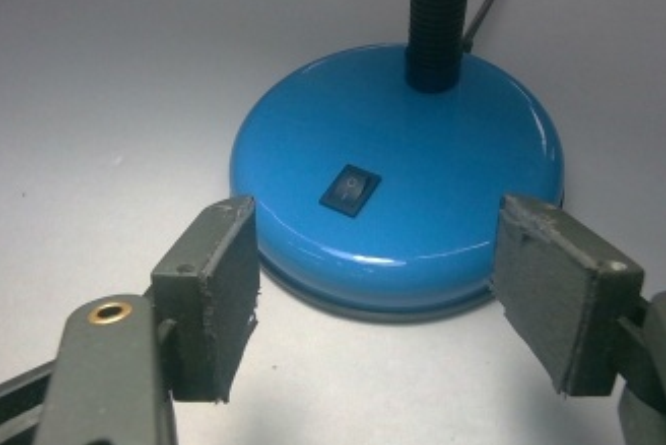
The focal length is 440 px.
How wide is the rocker switch, for grasping purposes? Use a full sentence. Side to side, the width of the rocker switch is about 0.013 m.
please estimate depth for the rocker switch
Use a full sentence. From where the picture was taken, the rocker switch is about 0.164 m away.
